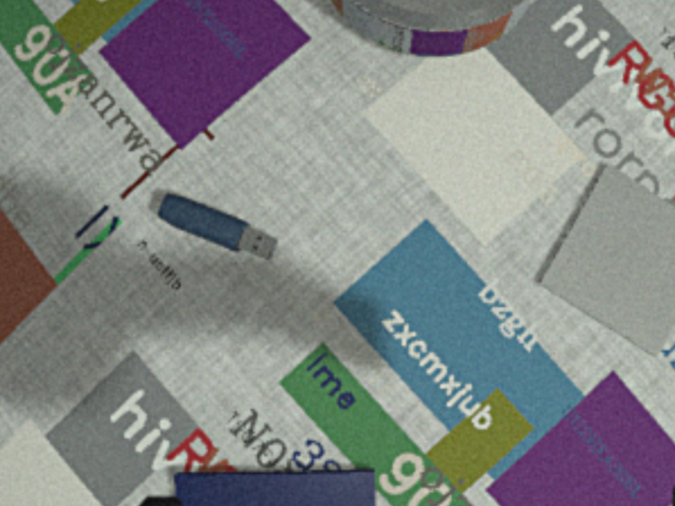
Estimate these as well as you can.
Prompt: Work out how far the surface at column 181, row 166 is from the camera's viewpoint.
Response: 27.5 centimeters

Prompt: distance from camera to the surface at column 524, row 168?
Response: 26.8 centimeters

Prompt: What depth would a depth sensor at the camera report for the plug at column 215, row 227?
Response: 25.9 centimeters

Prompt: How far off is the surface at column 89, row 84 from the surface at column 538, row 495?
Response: 23.3 centimeters

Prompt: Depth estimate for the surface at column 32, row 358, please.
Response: 27.0 centimeters

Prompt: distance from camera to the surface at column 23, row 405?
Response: 26.8 centimeters

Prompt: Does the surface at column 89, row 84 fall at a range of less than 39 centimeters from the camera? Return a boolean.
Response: true

